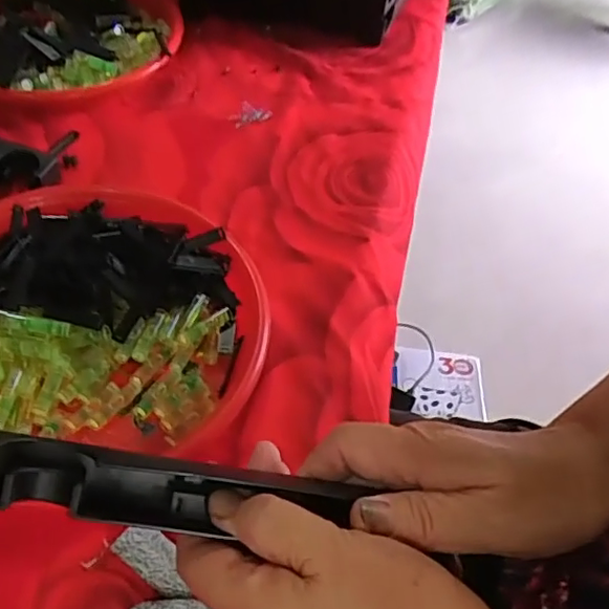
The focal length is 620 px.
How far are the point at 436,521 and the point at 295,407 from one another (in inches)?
6.86

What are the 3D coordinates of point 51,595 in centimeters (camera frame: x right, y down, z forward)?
(-13.7, 15.8, 31.8)

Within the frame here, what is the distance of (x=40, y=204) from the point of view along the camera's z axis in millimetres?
465

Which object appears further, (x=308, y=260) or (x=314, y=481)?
(x=308, y=260)

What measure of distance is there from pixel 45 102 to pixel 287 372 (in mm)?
340

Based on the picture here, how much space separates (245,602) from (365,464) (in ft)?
0.265

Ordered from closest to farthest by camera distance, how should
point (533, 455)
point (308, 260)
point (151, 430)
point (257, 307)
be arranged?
1. point (533, 455)
2. point (151, 430)
3. point (257, 307)
4. point (308, 260)

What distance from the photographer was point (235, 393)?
40.4 cm

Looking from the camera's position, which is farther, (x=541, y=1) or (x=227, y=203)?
(x=541, y=1)

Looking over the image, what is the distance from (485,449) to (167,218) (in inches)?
11.87

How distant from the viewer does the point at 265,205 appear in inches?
20.94

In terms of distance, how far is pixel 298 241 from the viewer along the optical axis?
1.677ft

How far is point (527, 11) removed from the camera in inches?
95.63

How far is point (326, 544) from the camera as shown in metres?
0.225

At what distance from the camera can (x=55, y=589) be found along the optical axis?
0.320m

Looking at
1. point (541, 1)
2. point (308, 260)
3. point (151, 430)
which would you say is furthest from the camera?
point (541, 1)

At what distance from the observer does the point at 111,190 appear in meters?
0.479

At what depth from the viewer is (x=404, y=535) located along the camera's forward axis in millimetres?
252

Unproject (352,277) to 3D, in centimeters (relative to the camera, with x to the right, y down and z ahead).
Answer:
(3.7, -2.1, 49.5)

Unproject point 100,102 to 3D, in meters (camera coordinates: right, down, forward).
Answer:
(-0.186, -0.184, 0.563)

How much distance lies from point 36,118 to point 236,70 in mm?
206

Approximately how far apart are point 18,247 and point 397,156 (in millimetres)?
355

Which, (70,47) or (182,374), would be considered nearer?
(182,374)
